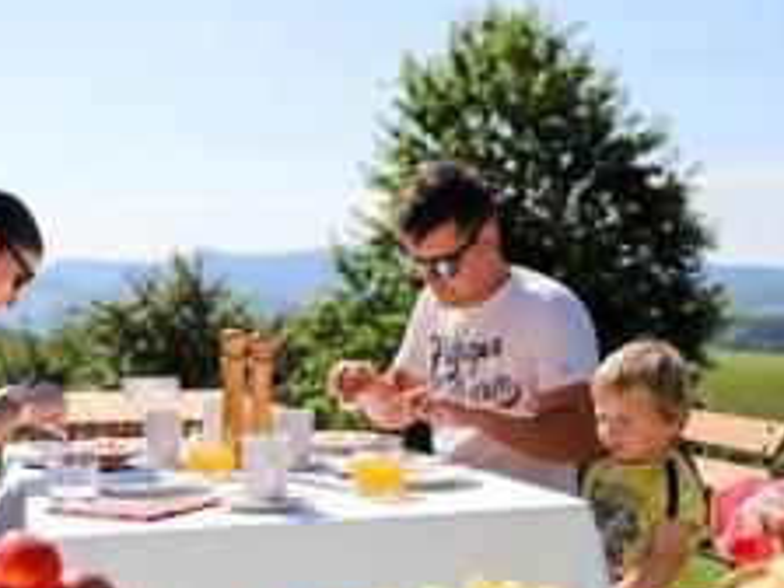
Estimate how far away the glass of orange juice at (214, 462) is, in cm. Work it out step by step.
Edges: (185, 460), (236, 460)
Actual size ≈ 14.0 cm
Apparent size = 236 − 185 = 51 px
Focal length ≈ 1380 px
Depth = focal length × actual size / apparent size = 1380 × 14.0 / 51 = 378.8 cm
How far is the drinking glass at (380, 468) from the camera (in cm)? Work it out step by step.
Edges: (378, 432), (378, 498)
Actual size ≈ 16.0 cm
Apparent size = 498 − 432 = 66 px
Depth = focal length × actual size / apparent size = 1380 × 16.0 / 66 = 334.5 cm
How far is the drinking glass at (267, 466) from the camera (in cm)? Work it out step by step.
Edges: (264, 434), (264, 507)
Actual size ≈ 17.1 cm
Apparent size = 507 − 434 = 73 px
Depth = focal length × actual size / apparent size = 1380 × 17.1 / 73 = 323.3 cm
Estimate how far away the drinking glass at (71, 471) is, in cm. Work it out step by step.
Edges: (73, 441), (73, 501)
Actual size ≈ 16.2 cm
Apparent size = 501 − 441 = 60 px
Depth = focal length × actual size / apparent size = 1380 × 16.2 / 60 = 372.6 cm
